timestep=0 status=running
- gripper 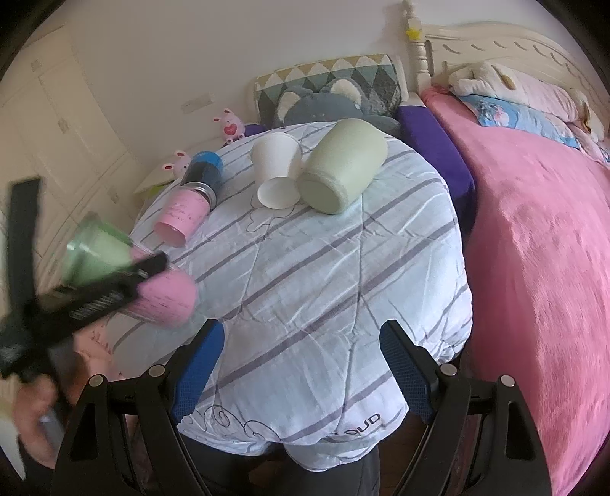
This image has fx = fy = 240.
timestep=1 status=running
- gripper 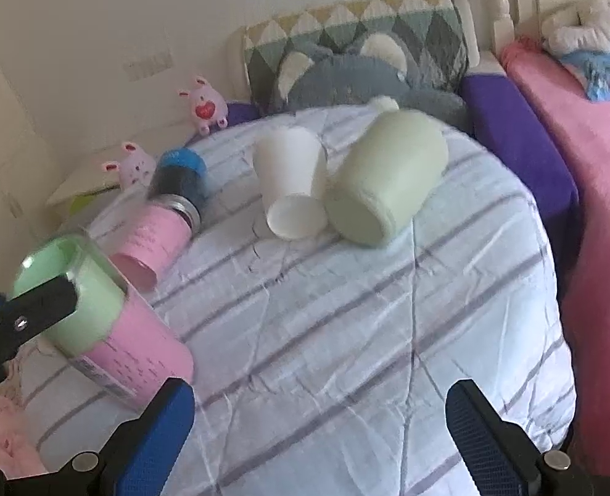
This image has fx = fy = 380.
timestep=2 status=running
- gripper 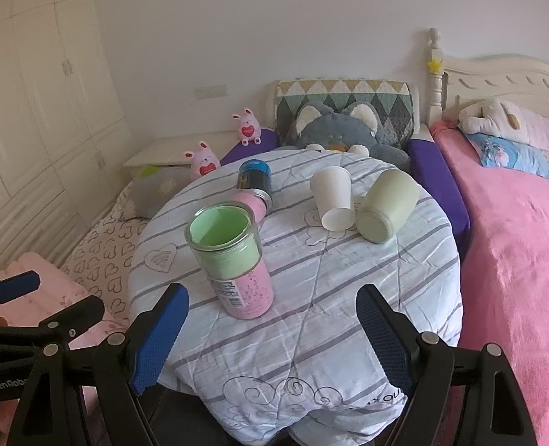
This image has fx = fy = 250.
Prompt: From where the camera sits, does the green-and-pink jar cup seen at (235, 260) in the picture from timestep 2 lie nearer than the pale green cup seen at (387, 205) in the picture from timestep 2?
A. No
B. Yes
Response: B

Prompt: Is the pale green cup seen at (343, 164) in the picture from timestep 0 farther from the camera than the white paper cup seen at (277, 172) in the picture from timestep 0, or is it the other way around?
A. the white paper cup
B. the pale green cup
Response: A

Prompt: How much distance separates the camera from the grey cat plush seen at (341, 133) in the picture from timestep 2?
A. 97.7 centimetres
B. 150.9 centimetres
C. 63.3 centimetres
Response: A

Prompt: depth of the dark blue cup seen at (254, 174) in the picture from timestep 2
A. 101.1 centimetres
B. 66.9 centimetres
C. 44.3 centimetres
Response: C

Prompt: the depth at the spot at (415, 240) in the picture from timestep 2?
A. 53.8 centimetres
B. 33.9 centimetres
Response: B

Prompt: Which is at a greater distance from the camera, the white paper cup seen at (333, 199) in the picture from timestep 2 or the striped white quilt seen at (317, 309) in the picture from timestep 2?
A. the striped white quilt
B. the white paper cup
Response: B

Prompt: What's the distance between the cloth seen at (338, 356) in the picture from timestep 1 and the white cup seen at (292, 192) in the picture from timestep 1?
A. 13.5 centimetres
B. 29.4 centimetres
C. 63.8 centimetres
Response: A

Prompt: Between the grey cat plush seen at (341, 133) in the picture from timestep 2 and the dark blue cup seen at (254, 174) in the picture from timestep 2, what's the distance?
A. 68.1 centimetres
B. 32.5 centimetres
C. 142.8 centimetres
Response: A

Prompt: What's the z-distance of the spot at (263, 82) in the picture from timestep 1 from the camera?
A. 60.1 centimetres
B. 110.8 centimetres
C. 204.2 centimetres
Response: B

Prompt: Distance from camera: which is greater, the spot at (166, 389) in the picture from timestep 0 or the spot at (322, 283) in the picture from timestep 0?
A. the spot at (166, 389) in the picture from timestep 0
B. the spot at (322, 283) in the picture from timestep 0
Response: B

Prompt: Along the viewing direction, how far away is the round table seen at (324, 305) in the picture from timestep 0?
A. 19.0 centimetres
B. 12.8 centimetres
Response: A

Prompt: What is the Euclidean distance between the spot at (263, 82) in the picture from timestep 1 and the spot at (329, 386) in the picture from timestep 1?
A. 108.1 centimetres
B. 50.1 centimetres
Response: A

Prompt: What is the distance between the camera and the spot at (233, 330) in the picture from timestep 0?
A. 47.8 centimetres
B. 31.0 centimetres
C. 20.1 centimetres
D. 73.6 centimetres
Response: C

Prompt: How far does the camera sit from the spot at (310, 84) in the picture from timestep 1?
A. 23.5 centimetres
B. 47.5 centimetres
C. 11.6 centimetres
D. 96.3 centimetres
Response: D

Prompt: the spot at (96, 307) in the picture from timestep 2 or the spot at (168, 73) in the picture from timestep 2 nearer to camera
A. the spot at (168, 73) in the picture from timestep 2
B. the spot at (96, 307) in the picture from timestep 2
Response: B

